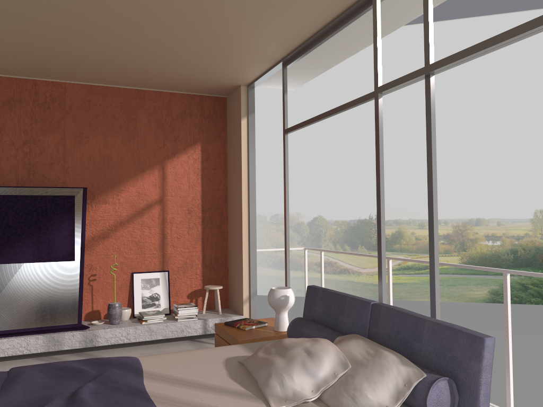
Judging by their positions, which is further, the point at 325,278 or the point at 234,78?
the point at 325,278

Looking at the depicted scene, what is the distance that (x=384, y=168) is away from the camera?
2191 cm

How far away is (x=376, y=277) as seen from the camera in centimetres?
2189

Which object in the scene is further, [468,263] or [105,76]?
[468,263]

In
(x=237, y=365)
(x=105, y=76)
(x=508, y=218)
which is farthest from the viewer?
(x=508, y=218)

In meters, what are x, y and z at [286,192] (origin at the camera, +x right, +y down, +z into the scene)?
(0.16, -0.12, 5.01)

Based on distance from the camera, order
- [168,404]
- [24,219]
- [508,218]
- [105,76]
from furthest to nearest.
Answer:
[508,218]
[105,76]
[24,219]
[168,404]

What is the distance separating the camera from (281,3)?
3.69 m

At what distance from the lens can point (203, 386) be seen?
2532 millimetres

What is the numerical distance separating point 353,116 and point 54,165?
18390mm

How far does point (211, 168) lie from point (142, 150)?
927 mm

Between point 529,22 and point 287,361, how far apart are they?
2101 mm

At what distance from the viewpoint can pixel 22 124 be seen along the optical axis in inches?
215

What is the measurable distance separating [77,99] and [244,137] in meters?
2.07

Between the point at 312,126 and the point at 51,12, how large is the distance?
19.6 metres

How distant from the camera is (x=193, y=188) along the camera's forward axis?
622 cm

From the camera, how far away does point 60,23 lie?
4.02m

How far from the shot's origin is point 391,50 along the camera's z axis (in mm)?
21976

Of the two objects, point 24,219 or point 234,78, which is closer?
point 24,219

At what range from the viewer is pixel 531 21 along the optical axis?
2.30 meters

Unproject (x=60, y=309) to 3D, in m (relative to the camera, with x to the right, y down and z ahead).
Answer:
(-2.29, 1.16, 5.11)

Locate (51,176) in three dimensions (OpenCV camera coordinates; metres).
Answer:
(-2.60, -0.32, 5.56)

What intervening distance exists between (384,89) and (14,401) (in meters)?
2.93
